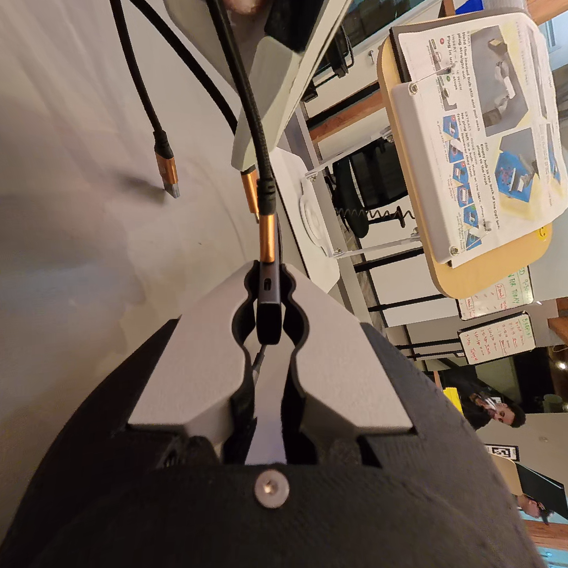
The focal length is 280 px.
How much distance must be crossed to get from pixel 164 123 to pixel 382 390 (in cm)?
23.6

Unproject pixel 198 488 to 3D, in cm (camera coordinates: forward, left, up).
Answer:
(4.7, 1.5, -3.6)

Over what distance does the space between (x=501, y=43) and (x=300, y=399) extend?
543 millimetres

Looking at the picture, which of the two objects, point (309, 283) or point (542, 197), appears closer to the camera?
point (309, 283)

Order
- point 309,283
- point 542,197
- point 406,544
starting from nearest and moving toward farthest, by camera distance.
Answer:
1. point 406,544
2. point 309,283
3. point 542,197

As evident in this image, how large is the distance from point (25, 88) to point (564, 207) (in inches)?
26.55

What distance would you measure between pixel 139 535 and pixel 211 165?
10.47 inches

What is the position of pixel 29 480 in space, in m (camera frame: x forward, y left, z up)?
(0.096, 0.093, -0.071)

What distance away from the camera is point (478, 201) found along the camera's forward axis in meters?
0.40

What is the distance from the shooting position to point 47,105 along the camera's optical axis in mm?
140

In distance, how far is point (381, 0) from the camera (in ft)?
13.23

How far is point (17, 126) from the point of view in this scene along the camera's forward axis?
4.91 inches

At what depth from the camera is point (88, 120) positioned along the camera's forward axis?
15.7 cm

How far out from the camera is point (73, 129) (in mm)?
148

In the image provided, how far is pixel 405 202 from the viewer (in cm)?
340.1

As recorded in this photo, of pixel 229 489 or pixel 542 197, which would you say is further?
pixel 542 197

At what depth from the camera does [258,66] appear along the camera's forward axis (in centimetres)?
10.4

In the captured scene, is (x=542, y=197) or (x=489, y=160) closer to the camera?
(x=489, y=160)

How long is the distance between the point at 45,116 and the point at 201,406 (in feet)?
0.54

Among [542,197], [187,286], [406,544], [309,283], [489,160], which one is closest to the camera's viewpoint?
[406,544]

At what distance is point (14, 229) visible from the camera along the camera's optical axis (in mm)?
113

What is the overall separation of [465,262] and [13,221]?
455mm

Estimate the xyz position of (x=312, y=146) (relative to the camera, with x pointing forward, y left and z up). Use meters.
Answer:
(0.627, -0.058, 0.295)
